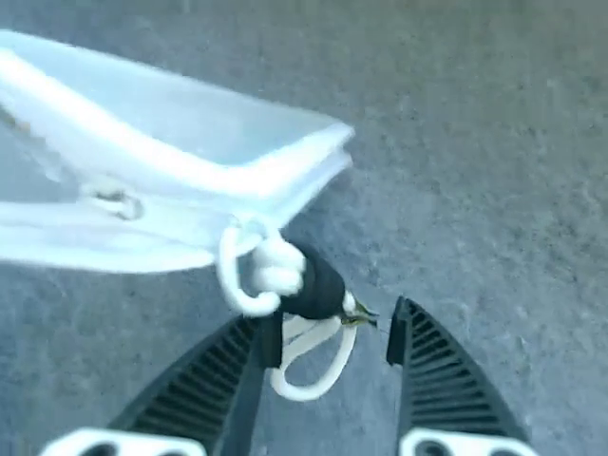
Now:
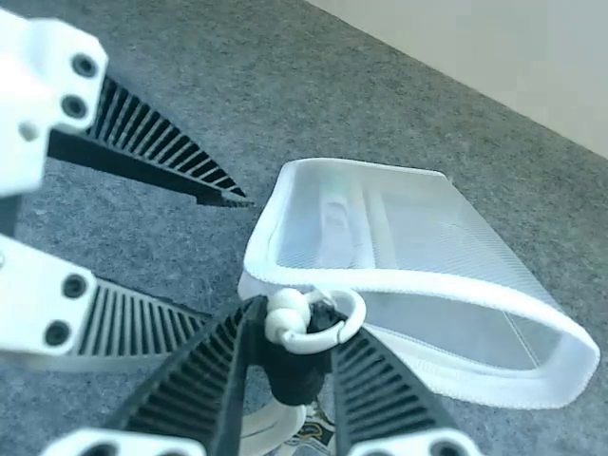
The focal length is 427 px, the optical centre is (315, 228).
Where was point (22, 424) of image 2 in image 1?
out of view
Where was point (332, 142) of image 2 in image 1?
[440, 114]
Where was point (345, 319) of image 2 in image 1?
moved
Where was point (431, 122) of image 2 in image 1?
[576, 63]
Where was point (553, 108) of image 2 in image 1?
out of view
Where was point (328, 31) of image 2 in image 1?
out of view
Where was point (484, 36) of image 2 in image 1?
out of view
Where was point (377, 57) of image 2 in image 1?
out of view
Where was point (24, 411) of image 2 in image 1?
out of view
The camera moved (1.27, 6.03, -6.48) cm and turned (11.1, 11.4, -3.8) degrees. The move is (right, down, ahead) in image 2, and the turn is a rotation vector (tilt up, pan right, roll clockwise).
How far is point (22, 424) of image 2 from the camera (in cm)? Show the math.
Match in image 1: out of view, so can't triangulate
Depth: about 20.6 cm
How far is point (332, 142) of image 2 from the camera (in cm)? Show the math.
Match in image 1: (440, 114)
Lens distortion: small
Corrected for the turn = (440, 114) rotated by (-11.1, -11.4, 3.8) degrees = (353, 207)
Parallax in y = 207 - 142 = 65 px
Pixels from centre = 207 - 228 = -21 px
Depth = (focal length * move down - pixels from centre * move ahead) / parallax = (427 * 6.03 - (-21) * (-6.48)) / 65 = (2574.81 - 136.08) / 65 = 2438.73 / 65 = 37.5 cm
